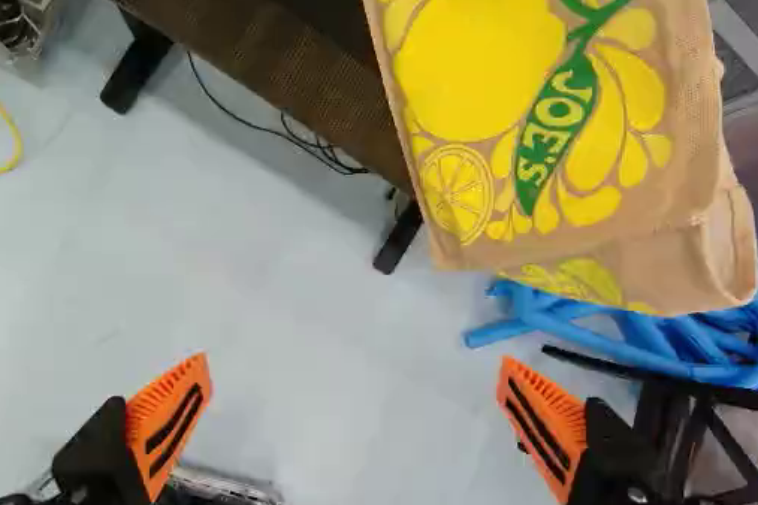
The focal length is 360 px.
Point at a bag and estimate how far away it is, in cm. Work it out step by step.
Position in the image: (506, 81)
Edge pixels: (401, 144), (721, 78)
Size in the image = √((721 - 401)² + (144 - 78)²) = 327 px
Real size ≈ 31.2 cm
Distance = focal length × real size / size in the image = 360 × 31.2 / 327 = 34.3 cm
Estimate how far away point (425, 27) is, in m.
0.412
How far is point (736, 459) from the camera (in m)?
0.695
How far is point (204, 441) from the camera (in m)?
1.042
